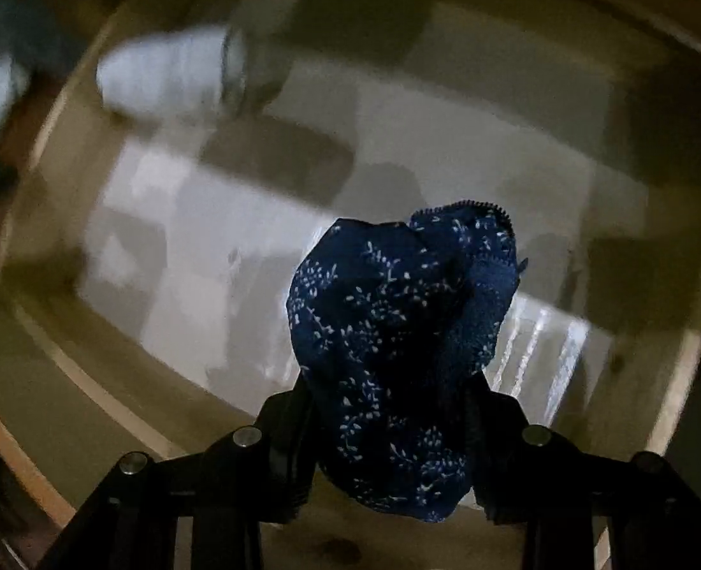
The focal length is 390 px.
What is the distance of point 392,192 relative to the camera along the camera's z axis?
0.18 m

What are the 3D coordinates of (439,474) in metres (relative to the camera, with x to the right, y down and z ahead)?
(0.022, 0.049, 0.092)

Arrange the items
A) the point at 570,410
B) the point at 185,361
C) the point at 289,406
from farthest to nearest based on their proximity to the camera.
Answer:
the point at 185,361 > the point at 570,410 > the point at 289,406

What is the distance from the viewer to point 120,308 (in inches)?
7.87

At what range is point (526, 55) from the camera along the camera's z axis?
6.67 inches

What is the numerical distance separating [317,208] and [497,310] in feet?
0.35

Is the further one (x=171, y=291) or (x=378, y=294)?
(x=171, y=291)

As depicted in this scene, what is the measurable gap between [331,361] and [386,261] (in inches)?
1.11

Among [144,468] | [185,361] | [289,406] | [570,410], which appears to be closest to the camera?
[144,468]

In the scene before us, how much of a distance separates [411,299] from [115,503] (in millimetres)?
83

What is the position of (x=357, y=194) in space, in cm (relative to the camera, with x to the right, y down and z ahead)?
(0.3, -4.1, 17.9)

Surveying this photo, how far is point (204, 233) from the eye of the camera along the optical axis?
0.19m

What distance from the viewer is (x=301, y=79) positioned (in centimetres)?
18.9

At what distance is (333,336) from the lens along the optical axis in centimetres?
9.7

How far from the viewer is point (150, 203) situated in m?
0.20

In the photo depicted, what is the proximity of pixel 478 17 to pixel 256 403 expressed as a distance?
23.5 cm

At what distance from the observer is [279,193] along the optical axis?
0.19m

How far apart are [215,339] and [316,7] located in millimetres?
194

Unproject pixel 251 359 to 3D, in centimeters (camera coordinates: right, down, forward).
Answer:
(-4.8, 3.6, 18.4)

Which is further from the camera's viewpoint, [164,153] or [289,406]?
[164,153]

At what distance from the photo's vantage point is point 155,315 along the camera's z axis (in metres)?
0.20

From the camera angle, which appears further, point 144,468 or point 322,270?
point 322,270

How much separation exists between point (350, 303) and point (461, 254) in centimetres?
3.0
